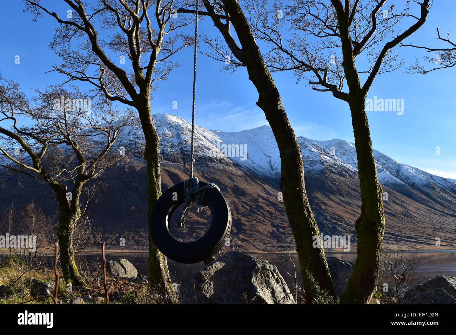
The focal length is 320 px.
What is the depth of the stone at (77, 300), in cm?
633.6
